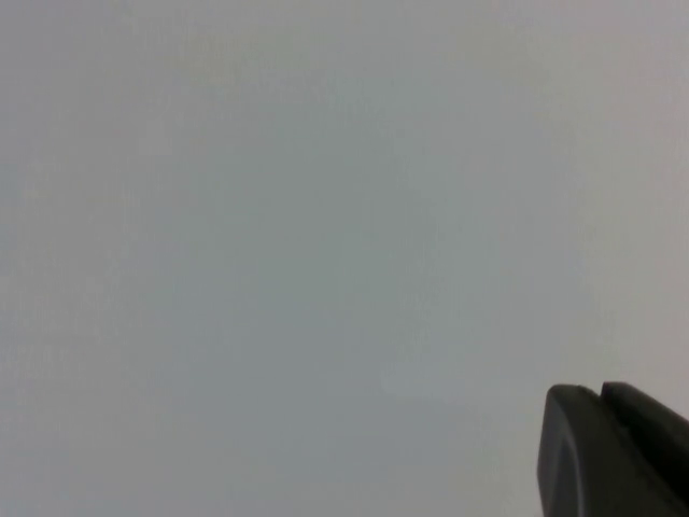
Input: From where the camera sits, does the surface at x=663, y=446 lie nearer than the surface at x=688, y=150?
Output: yes
